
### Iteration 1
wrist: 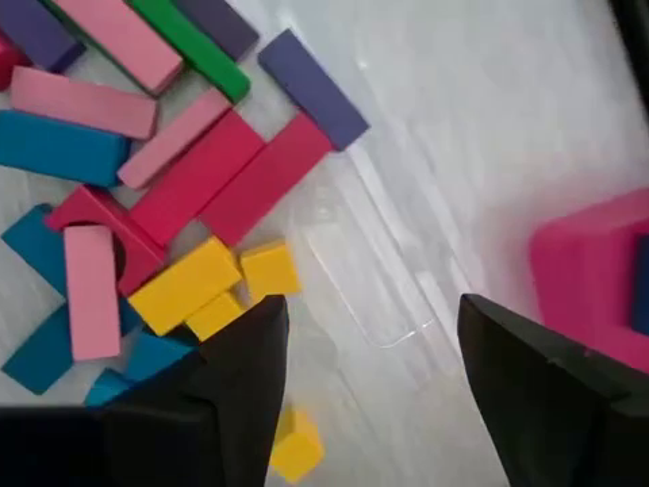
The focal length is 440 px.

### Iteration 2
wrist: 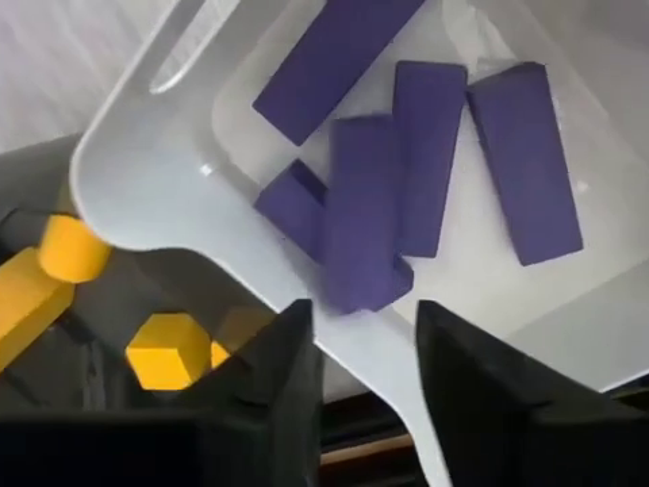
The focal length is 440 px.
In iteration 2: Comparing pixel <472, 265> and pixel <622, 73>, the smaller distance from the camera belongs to pixel <622, 73>.
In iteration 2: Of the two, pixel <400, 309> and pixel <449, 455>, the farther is pixel <400, 309>.
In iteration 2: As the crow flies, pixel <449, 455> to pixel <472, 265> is 12.8 cm.
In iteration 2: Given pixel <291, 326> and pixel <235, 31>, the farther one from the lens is pixel <235, 31>.
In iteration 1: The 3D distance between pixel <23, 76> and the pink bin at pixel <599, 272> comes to 40.4 cm.
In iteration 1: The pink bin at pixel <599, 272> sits 33.3 cm from the camera.
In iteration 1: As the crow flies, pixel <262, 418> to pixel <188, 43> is 21.3 cm.
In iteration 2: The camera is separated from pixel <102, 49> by 18.4 cm.
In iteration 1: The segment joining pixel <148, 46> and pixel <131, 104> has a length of 3.5 cm.
